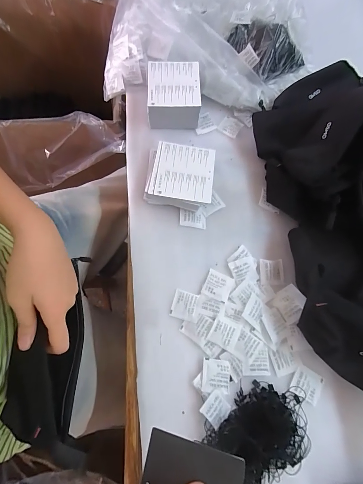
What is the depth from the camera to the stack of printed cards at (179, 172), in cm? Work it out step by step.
Edges: (148, 171), (213, 182)
True span across the line of sight ≈ 11.0 cm
Span in the image = √((213 - 148)² + (182 - 171)²) = 66 px
Focal length ≈ 270 px
Distance = focal length · true span / span in the image = 270 · 11.0 / 66 = 45.0 cm
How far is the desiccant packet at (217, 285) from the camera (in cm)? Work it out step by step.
Edges: (205, 279), (231, 291)
True span across the line of sight ≈ 4.3 cm
Span in the image = √((231 - 205)² + (291 - 279)²) = 29 px
Distance = focal length · true span / span in the image = 270 · 4.3 / 29 = 40.0 cm
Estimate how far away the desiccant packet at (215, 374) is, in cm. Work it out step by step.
Edges: (210, 358), (210, 393)
True span across the line of sight ≈ 4.7 cm
Span in the image = 393 - 358 = 35 px
Distance = focal length · true span / span in the image = 270 · 4.7 / 35 = 36.3 cm
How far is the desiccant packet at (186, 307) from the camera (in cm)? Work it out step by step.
Edges: (189, 292), (181, 319)
True span across the line of sight ≈ 4.2 cm
Span in the image = √((189 - 181)² + (319 - 292)²) = 28 px
Distance = focal length · true span / span in the image = 270 · 4.2 / 28 = 40.5 cm
